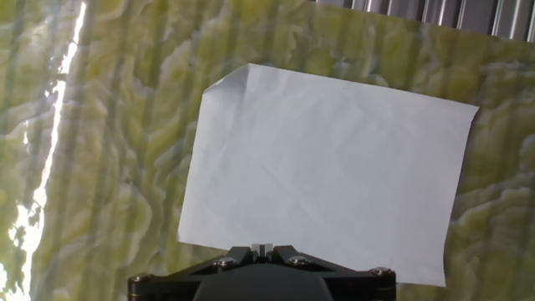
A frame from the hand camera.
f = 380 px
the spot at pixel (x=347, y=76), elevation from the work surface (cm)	0
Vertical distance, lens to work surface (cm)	42
